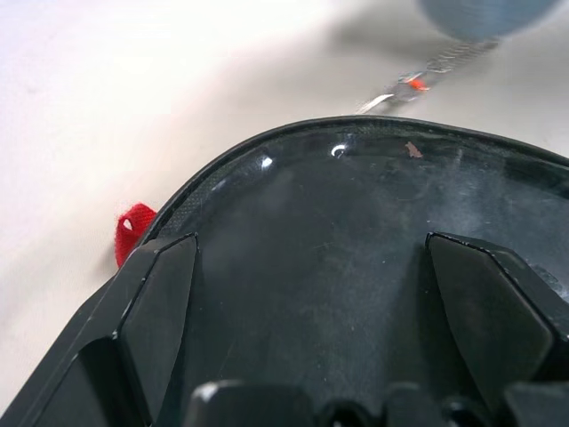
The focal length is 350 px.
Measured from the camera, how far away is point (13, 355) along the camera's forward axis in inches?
4.08

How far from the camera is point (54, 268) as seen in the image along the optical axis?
0.119 m

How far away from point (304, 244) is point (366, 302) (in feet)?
0.081

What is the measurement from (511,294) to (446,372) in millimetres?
32

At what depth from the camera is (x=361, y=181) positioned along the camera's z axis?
12.0 centimetres

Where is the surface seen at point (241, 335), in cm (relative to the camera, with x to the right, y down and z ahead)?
(-1.1, 3.2, 9.2)

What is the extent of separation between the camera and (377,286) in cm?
9.9

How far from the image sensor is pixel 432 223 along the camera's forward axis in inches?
4.33

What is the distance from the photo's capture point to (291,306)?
9.7 cm

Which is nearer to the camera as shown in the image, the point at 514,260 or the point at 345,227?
the point at 514,260

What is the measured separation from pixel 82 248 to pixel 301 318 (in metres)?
0.084

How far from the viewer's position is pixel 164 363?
7.3 cm

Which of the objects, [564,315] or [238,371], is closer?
[564,315]

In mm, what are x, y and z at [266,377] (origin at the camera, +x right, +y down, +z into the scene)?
(-5, 41, 87)

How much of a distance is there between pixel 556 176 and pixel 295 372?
0.104 meters

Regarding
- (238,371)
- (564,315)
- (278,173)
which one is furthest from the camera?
(278,173)

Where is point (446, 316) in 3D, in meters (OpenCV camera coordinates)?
(0.044, 0.027, 0.094)

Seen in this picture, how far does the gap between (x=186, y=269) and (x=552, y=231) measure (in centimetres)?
10.9

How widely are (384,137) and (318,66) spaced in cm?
6.8

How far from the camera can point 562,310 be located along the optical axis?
6.0cm

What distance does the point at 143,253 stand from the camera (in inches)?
2.99

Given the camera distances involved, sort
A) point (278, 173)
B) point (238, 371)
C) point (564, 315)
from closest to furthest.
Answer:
point (564, 315), point (238, 371), point (278, 173)

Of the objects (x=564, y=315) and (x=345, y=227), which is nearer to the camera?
(x=564, y=315)
